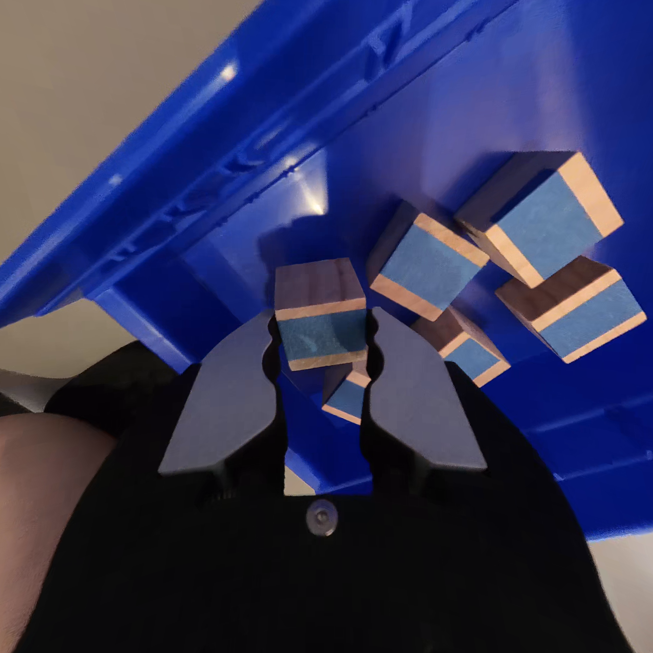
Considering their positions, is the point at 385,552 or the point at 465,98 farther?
the point at 465,98

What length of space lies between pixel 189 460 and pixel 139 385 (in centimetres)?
17.3

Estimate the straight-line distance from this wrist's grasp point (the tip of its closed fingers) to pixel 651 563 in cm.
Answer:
72.5

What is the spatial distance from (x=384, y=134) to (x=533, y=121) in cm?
6.7

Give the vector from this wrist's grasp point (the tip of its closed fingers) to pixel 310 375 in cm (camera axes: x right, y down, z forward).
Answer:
(-1.1, 4.5, 6.7)

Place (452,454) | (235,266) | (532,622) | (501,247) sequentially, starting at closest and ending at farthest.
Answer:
1. (532,622)
2. (452,454)
3. (501,247)
4. (235,266)

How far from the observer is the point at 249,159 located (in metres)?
0.079

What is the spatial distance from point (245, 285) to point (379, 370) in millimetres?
114

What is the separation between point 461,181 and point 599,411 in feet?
0.484

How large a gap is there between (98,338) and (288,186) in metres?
0.181

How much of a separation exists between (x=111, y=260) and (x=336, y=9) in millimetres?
94

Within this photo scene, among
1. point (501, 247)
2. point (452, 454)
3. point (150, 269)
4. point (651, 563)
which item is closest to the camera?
point (452, 454)

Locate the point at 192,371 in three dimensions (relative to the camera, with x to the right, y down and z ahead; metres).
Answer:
(-0.044, 0.015, 0.090)

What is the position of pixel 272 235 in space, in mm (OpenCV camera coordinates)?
(-31, -52, 157)

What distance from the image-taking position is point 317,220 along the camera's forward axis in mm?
152

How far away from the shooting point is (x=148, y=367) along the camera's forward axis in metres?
0.192

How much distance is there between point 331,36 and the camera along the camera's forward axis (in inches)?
1.98

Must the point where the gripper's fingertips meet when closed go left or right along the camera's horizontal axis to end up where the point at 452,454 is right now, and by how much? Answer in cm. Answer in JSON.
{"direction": "right", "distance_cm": 3.1}

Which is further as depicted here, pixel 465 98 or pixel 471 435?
pixel 465 98

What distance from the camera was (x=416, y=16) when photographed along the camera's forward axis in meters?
0.064

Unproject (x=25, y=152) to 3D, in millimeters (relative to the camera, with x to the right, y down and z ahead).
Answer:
(-155, -90, 141)

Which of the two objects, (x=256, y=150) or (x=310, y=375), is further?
(x=310, y=375)

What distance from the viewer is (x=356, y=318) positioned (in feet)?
0.395

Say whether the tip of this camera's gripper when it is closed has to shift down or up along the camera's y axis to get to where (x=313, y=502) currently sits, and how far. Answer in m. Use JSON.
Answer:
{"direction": "down", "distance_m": 0.040}

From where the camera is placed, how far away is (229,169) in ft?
0.254

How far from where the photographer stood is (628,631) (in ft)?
2.137

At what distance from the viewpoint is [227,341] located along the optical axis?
0.343 feet
